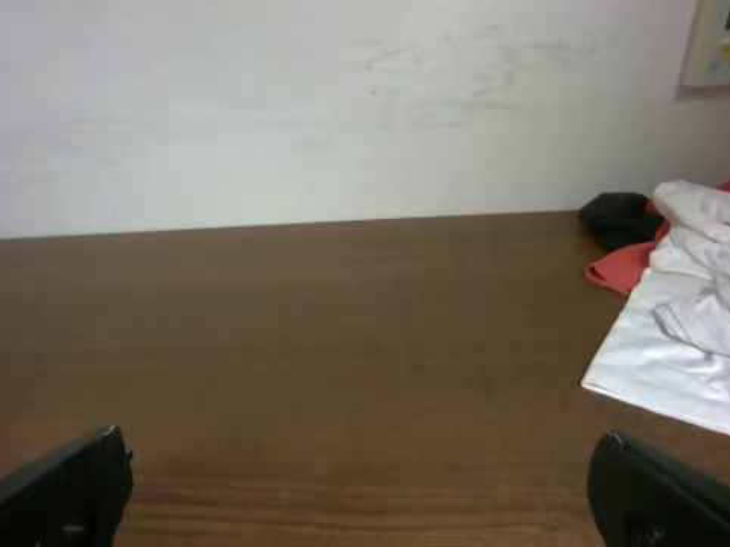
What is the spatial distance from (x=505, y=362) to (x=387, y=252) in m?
0.21

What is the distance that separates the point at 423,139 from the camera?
22.74 inches

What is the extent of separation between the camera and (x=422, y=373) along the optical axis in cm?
37.0

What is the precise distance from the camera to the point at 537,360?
0.37 metres

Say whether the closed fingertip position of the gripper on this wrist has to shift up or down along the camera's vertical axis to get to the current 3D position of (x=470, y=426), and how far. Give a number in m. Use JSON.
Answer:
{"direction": "down", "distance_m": 0.065}

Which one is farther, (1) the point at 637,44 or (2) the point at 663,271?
(1) the point at 637,44

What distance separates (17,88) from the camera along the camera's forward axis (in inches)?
22.10

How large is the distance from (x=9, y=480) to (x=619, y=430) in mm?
329

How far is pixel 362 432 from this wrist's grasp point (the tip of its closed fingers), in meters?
0.24

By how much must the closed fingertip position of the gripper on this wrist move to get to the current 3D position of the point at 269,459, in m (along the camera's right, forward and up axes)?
(-0.058, 0.215, -0.083)

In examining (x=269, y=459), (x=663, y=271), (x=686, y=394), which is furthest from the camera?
(x=663, y=271)

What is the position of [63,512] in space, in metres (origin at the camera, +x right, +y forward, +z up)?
(-0.046, 0.074, -0.036)

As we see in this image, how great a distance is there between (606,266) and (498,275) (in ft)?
0.33

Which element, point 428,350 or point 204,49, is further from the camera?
point 204,49

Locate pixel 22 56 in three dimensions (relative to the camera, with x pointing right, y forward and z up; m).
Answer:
(-0.385, 0.544, 0.244)

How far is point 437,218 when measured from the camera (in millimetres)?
619

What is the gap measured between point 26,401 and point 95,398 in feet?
0.18

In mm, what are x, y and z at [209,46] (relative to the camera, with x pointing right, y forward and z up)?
(-171, 535, 249)

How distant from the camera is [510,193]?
1.988ft

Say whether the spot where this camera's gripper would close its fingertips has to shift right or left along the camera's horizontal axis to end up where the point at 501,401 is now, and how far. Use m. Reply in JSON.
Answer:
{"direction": "right", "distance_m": 0.095}

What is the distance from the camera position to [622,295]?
44.3 centimetres

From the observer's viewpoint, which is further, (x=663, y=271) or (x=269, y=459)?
(x=663, y=271)

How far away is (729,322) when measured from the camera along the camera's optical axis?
0.37 meters

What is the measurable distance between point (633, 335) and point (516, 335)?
0.09 m

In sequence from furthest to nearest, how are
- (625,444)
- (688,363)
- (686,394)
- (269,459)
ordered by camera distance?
1. (688,363)
2. (686,394)
3. (269,459)
4. (625,444)

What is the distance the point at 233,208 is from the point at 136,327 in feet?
0.74

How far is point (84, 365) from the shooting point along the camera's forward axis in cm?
40.5
